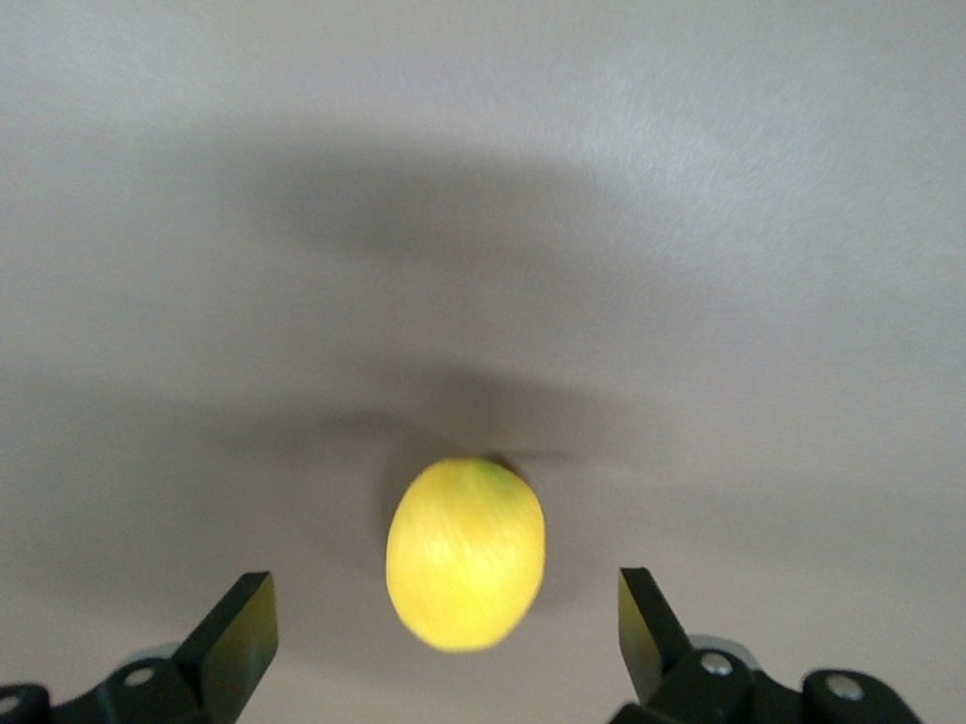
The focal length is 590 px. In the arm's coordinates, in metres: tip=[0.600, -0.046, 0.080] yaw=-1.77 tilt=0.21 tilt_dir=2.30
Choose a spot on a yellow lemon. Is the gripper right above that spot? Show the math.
Yellow lemon: pixel (465, 554)
Where the gripper would land: (468, 505)
Offset right in the image ≈ 0.000 m
Offset up in the image ≈ -0.013 m
Image right, in the arm's axes = (cos(yaw), sin(yaw)) = (cos(-1.77), sin(-1.77)) = (-0.198, -0.980)
Image up, in the arm's axes = (-sin(yaw), cos(yaw)) = (0.980, -0.198)
Move = offset right × image right + offset up × image up = 0.000 × (-0.198, -0.980) + (-0.013) × (0.980, -0.198) = (-0.013, 0.003) m
Goal = tip + move = (0.600, -0.046) + (-0.013, 0.003) = (0.587, -0.043) m
Length of the move = √((-0.013)² + 0.003²) = 0.013 m
Lined up (within 0.02 m)? 0.013 < 0.02, so yes
